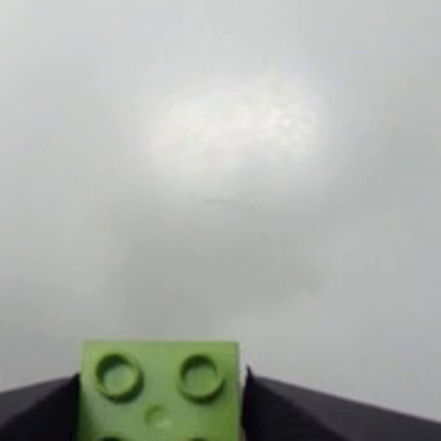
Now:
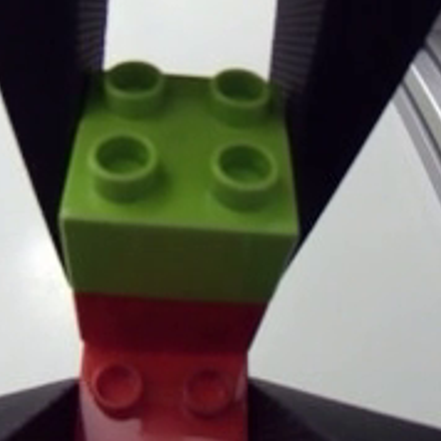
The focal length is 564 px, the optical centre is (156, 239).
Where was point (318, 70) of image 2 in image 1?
moved
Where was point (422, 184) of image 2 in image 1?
out of view
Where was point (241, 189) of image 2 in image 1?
moved
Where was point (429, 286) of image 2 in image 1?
out of view
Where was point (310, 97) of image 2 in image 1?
moved
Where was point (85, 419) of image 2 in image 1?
on the gripper
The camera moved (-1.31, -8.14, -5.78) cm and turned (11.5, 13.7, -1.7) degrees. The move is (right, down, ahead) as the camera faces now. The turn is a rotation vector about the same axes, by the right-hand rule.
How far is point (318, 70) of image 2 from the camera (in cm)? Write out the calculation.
Match in image 1: it moved, so can't triangulate
Depth by eye: about 7.5 cm
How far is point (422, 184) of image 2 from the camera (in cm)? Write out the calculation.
Match in image 1: out of view, so can't triangulate
Depth by eye: about 30.7 cm
